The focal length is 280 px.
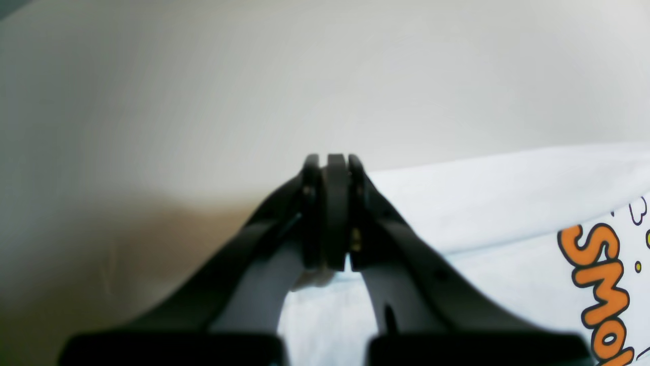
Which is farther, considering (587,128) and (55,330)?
(587,128)

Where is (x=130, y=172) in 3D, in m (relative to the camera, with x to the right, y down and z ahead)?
(-0.151, -0.011, 0.208)

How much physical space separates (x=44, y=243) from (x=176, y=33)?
192mm

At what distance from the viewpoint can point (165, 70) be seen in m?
0.230

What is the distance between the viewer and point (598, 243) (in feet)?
0.777

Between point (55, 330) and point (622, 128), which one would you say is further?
point (622, 128)

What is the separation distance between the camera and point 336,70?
246 millimetres

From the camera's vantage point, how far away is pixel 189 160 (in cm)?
21.3

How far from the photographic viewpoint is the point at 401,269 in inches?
2.71

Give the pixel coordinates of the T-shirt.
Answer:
[508, 213]

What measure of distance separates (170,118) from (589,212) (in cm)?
36.4

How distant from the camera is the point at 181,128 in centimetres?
21.9

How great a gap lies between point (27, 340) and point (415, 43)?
1.222 feet

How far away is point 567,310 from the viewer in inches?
8.76

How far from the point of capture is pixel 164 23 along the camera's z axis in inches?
9.50

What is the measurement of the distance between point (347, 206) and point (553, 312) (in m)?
0.234

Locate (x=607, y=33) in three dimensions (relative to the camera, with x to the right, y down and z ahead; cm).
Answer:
(28.5, -15.7, 27.7)
